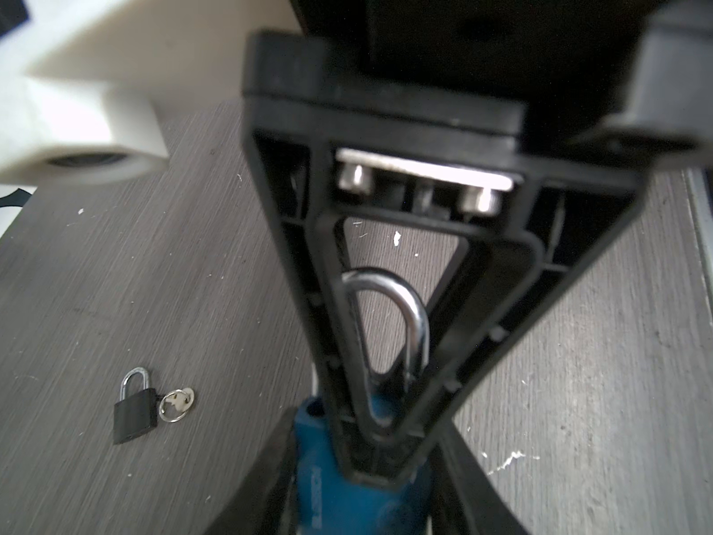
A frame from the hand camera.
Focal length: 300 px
<question>Estimate the true distance between point (576, 424) and the black padlock located at (133, 413). (Unit: millimeters)</question>
<answer>317</answer>
<question>From where the camera sits, does the black padlock located at (133, 413) lie nearer than point (657, 279)? True or false?</question>
<answer>False</answer>
<question>camera distance: point (30, 294) less than point (576, 424)? True or false?</question>
<answer>False</answer>
